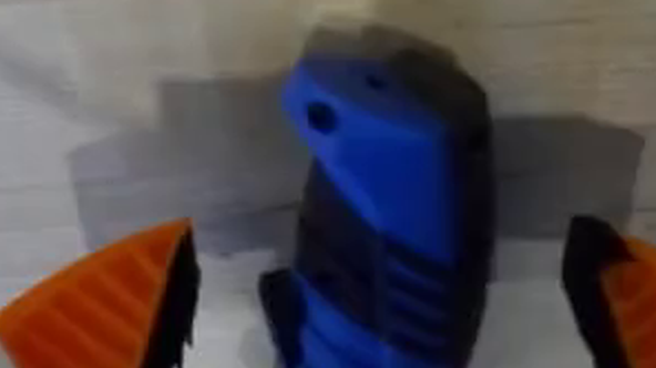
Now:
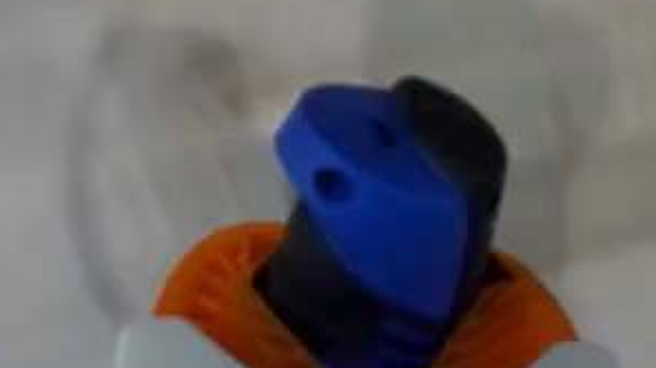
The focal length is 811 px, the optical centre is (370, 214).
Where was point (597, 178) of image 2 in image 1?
out of view
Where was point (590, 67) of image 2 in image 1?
out of view
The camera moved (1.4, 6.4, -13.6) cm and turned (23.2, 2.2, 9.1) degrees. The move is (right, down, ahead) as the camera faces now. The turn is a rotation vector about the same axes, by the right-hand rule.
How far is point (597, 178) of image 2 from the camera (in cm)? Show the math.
In image 1: out of view, so can't triangulate
Depth ≈ 34.1 cm
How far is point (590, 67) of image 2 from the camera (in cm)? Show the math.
In image 1: out of view, so can't triangulate
Depth ≈ 32.9 cm
